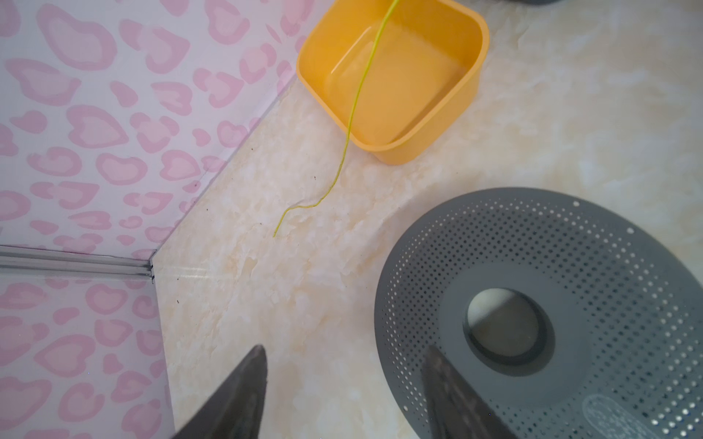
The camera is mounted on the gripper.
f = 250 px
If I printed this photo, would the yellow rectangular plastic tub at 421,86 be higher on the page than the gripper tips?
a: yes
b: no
a
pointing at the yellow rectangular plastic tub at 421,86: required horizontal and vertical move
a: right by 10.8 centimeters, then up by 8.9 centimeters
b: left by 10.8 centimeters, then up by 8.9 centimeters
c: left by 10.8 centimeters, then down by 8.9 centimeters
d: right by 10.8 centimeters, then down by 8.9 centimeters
a
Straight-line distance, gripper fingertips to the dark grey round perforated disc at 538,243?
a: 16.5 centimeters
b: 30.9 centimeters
a
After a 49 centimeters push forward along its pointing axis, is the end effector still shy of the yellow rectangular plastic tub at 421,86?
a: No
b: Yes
a
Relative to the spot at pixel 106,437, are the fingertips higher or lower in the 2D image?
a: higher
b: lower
a
